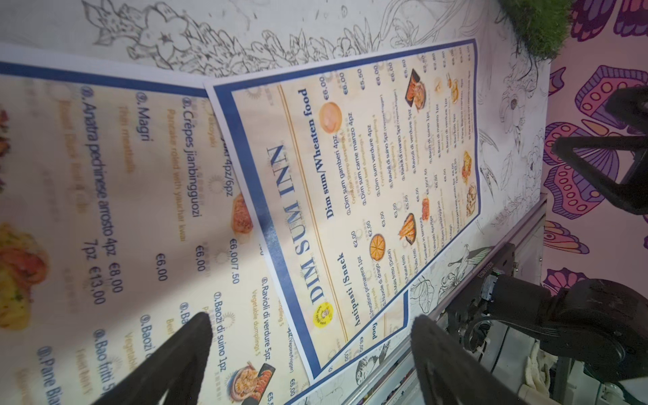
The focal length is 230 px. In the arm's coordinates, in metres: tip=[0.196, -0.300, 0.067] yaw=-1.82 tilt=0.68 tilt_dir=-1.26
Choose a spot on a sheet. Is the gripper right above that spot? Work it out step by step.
Sheet: pixel (352, 139)
Where the gripper would land: (260, 274)
Gap right in the image ≈ 0.073 m
Gap up in the image ≈ 0.082 m
Image right, in the arm's axes = (cos(yaw), sin(yaw)) = (cos(-1.82), sin(-1.82)) = (-0.247, -0.969)
Image up, in the arm's axes = (-sin(yaw), cos(yaw)) = (0.969, -0.247)
Move = gap right × image right + gap up × image up = 0.073 × (-0.247, -0.969) + 0.082 × (0.969, -0.247) = (0.061, -0.091) m
Target = tip + move = (0.196, -0.300) + (0.061, -0.091) = (0.257, -0.391) m
Distance to move = √(0.061² + (-0.091)²) = 0.110 m
Lined up (within 0.02 m)? 0.110 ≥ 0.02, so no
